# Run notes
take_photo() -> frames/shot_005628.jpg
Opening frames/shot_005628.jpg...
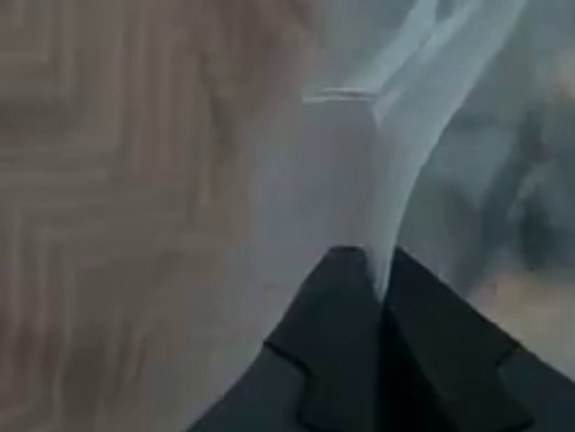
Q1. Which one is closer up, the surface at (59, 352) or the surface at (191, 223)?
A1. the surface at (59, 352)

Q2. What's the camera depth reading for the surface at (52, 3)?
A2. about 104.6 centimeters

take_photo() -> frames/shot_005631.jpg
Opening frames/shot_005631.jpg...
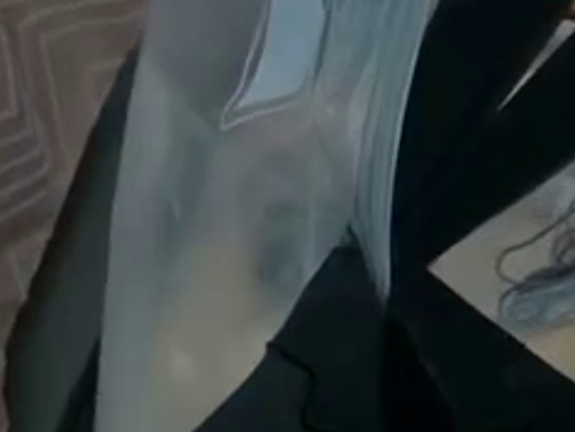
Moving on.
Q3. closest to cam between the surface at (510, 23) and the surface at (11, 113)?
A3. the surface at (510, 23)

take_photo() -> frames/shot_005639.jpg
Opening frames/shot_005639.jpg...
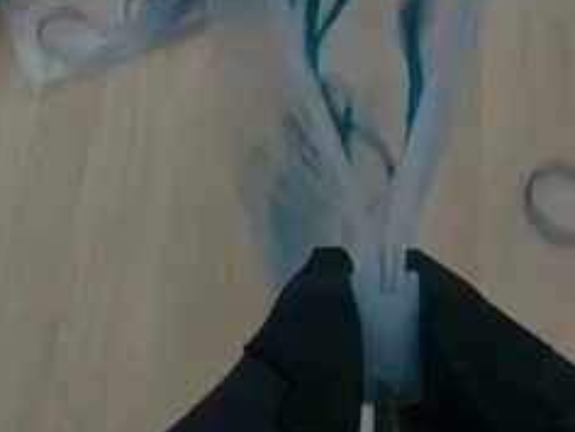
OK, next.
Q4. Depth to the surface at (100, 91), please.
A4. about 35.5 centimeters

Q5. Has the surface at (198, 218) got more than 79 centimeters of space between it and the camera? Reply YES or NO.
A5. NO

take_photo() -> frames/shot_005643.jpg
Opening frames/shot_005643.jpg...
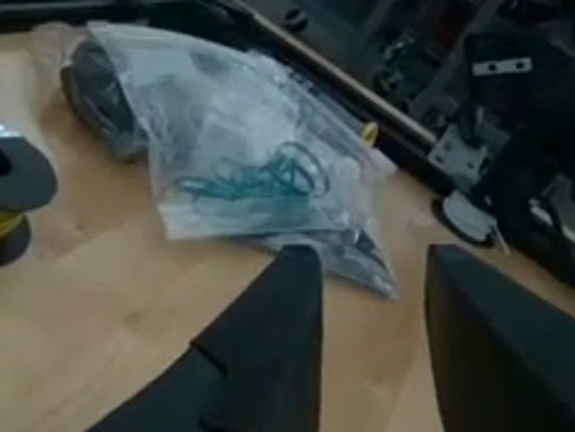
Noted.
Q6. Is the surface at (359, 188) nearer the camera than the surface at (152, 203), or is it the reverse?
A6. the surface at (152, 203)

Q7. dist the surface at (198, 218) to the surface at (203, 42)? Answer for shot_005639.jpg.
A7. about 8.6 centimeters

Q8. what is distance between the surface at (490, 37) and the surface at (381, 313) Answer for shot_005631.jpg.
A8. about 3.8 centimeters

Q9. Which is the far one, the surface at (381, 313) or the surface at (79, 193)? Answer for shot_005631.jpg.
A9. the surface at (79, 193)

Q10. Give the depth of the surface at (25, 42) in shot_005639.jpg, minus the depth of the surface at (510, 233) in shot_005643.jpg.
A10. -38.4 centimeters

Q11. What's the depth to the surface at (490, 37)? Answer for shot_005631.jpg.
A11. about 9.7 centimeters

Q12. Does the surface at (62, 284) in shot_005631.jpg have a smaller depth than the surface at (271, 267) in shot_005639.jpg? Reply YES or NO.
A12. NO

